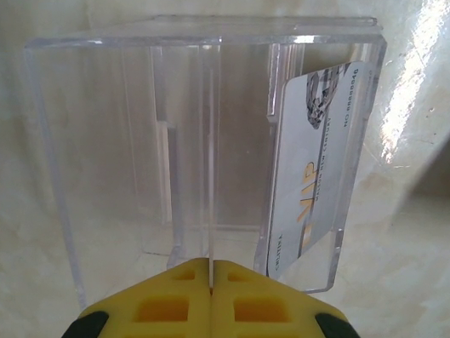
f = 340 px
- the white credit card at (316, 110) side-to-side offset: right: 3.7 cm
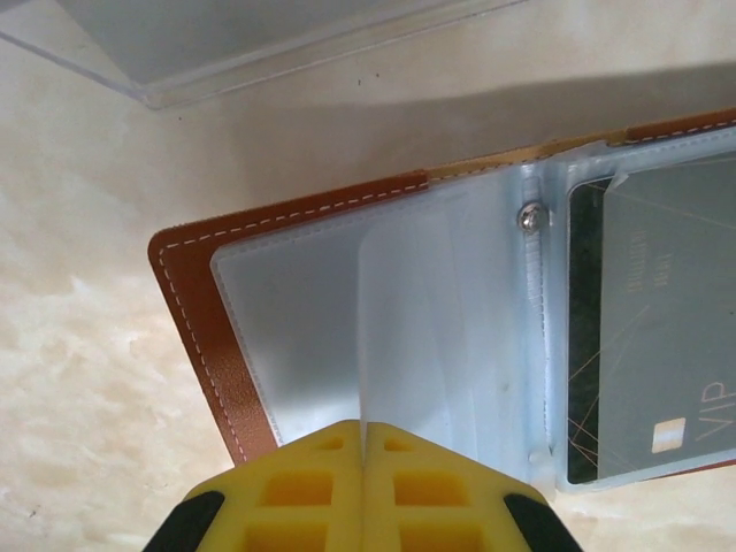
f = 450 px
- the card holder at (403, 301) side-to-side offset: right: 0.9 cm
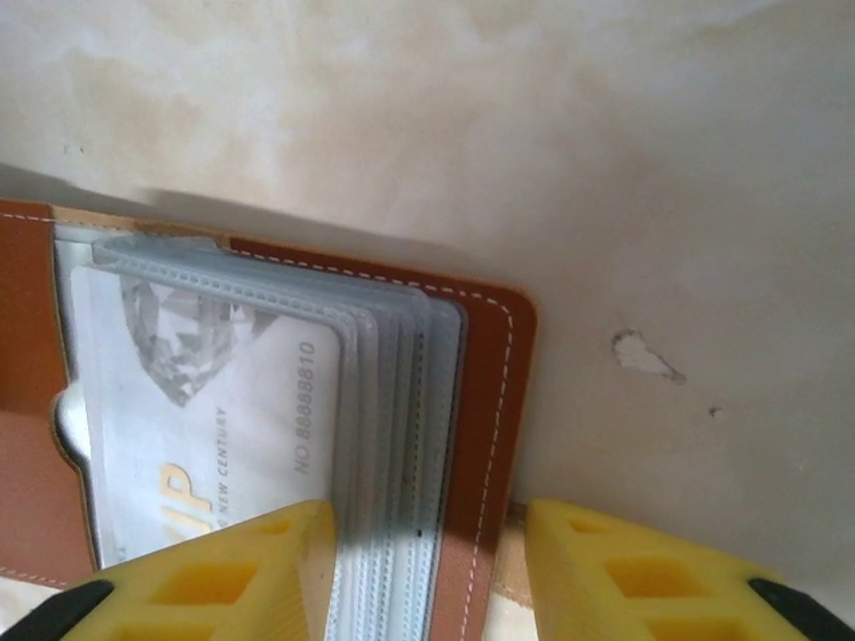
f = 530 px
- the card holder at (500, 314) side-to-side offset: right: 1.1 cm
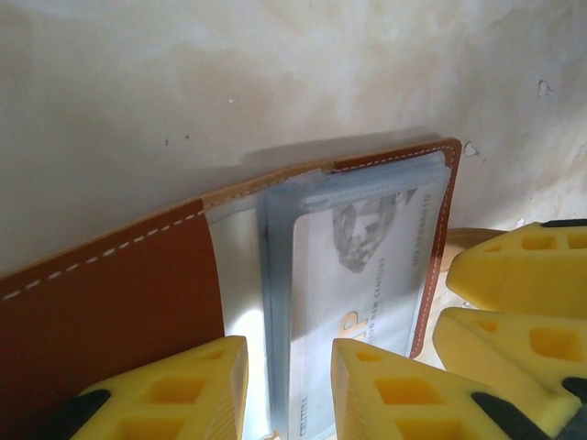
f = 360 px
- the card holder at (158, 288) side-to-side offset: left: 2.9 cm
